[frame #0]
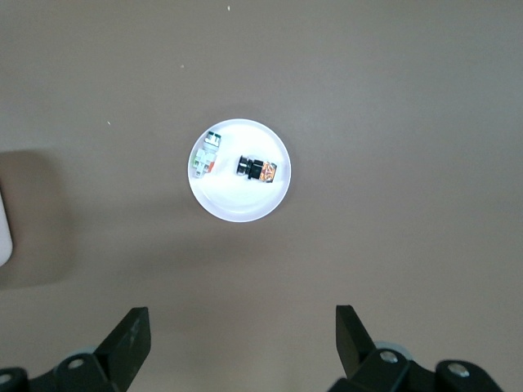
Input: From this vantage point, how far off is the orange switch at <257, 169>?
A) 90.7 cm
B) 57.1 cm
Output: B
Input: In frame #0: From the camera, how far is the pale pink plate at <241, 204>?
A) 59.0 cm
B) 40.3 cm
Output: A
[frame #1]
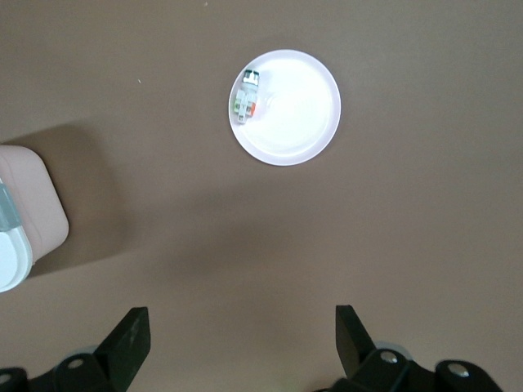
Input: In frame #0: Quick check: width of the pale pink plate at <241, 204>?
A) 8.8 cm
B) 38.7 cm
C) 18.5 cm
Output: C
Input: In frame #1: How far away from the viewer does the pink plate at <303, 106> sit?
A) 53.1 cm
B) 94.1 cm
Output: A
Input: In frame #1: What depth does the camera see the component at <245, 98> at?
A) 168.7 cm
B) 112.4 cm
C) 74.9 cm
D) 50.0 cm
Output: D
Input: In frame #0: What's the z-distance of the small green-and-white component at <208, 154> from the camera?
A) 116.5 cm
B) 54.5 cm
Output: B
